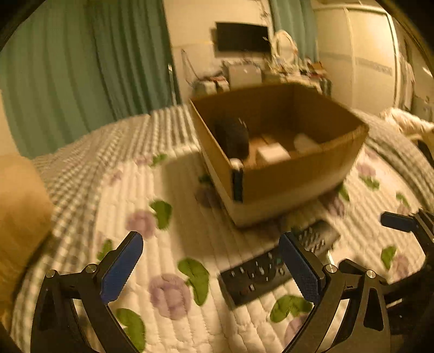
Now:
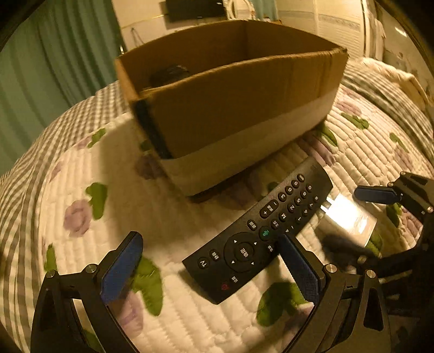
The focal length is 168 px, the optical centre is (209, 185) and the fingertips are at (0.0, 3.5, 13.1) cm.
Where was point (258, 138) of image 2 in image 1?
[295, 196]
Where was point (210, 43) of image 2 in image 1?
[264, 101]
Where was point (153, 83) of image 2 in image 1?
[218, 133]
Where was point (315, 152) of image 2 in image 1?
[330, 205]
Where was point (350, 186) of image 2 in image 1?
[353, 235]
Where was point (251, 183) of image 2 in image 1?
[280, 224]
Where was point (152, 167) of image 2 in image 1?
[209, 198]
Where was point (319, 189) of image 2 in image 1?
[327, 235]
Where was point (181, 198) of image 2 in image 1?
[230, 226]
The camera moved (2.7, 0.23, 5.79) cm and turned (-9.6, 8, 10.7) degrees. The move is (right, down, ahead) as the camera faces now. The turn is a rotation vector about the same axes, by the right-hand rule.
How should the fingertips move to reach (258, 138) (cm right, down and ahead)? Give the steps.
Match in image 1: (295, 196)
Lens distortion: too large to triangulate
Depth by eye: about 11.1 cm
Right of the camera: about 3.5 cm
Down from the camera: about -3.4 cm
Offset = (right, down, depth) - fingertips = (3.5, -3.4, 11.1) - (0.0, 3.5, 13.1) = (3.5, -6.9, -2.0) cm
Would closing now pinch that exact spot? no
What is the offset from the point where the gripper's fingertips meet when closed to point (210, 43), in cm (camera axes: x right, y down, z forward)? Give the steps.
Match in image 1: (264, 101)
Lens distortion: too large to triangulate
Depth by eye: about 18.4 cm
Right of the camera: about 0.2 cm
Down from the camera: about -21.6 cm
Offset = (right, down, depth) - fingertips = (0.2, -21.6, 18.4) - (0.0, 3.5, 13.1) = (0.2, -25.1, 5.3) cm
Would closing now pinch that exact spot? no
